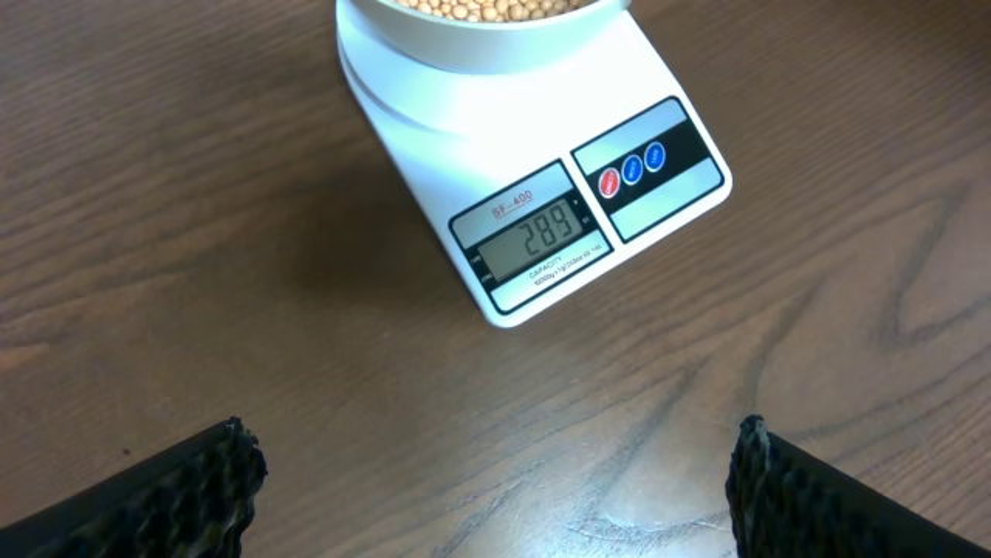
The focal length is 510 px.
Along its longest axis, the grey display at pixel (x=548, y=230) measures 0.051 m.
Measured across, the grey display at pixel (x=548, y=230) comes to 0.020 m.
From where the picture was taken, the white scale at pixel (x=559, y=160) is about 0.257 m away.
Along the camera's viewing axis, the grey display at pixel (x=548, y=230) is 0.254 m out.
